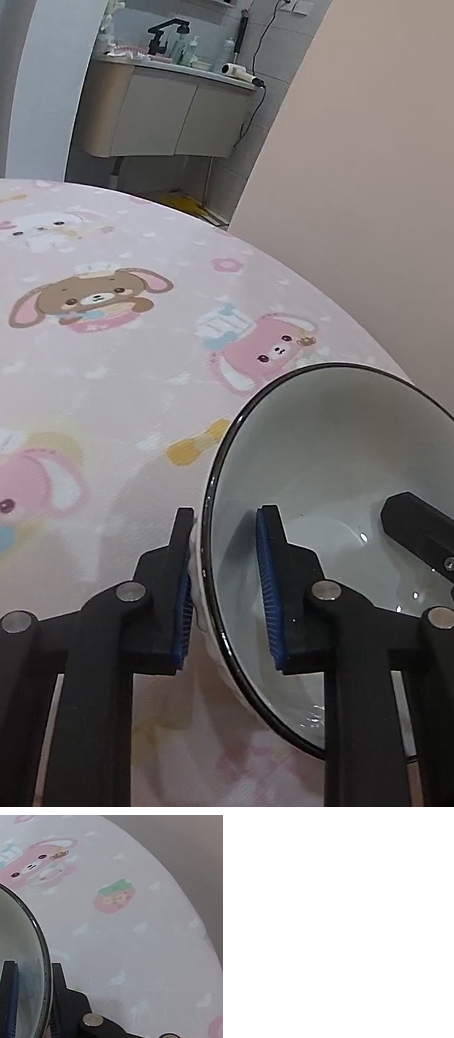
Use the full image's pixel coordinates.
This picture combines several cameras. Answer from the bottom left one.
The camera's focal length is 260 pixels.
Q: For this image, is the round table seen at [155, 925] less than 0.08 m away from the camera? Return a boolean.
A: false
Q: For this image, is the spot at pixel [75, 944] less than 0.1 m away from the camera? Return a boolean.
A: false
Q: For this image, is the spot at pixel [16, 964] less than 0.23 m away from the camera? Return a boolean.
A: true
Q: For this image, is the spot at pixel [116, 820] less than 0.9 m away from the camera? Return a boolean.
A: true
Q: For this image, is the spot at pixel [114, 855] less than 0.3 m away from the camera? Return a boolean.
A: true
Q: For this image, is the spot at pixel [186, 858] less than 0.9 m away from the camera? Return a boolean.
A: true
